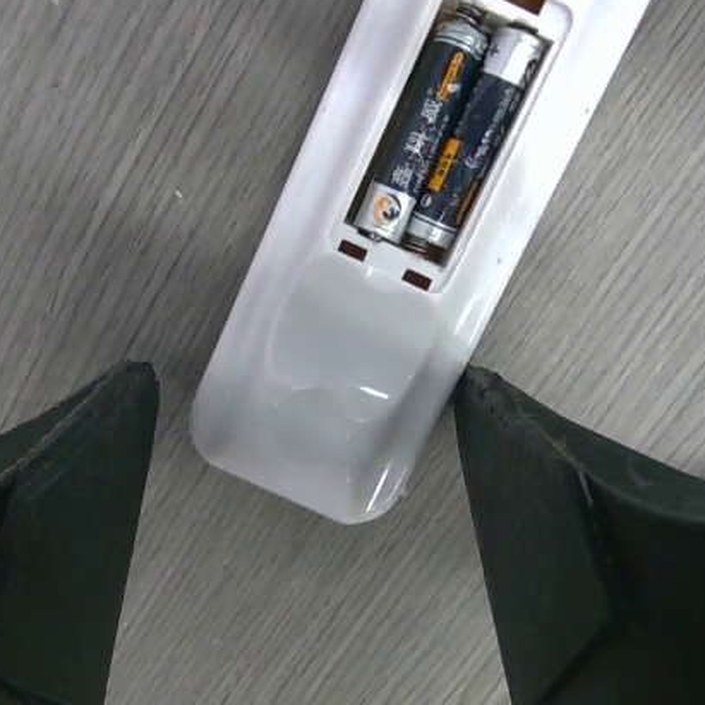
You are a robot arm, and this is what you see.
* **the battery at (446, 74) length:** 4.5 cm
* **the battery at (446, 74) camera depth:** 12.3 cm
